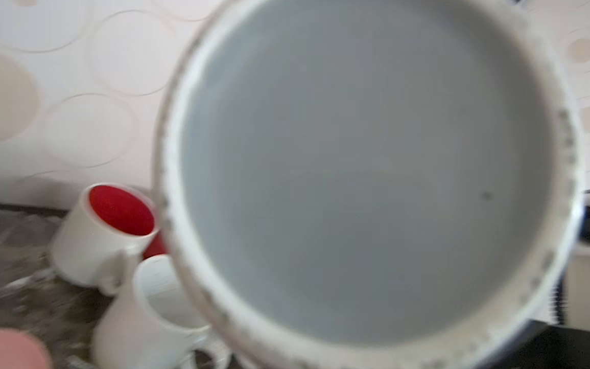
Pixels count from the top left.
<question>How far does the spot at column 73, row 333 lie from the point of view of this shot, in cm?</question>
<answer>About 36.5 centimeters</answer>
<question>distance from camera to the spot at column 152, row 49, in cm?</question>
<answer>About 44.2 centimeters</answer>
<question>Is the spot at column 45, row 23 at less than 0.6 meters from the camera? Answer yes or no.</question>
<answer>Yes</answer>
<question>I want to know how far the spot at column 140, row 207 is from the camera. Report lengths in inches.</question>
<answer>About 17.7 inches</answer>
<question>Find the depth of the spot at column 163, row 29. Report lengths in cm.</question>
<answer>About 43.5 centimeters</answer>
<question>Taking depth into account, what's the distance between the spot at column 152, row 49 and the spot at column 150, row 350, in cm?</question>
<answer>About 31.9 centimeters</answer>
